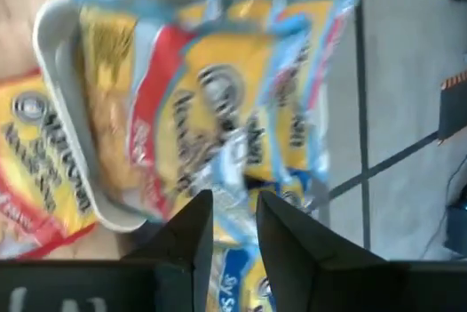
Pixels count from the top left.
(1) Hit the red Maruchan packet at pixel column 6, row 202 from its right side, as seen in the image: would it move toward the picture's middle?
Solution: no
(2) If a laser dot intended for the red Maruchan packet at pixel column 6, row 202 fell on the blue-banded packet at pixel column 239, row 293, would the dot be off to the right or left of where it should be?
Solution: right
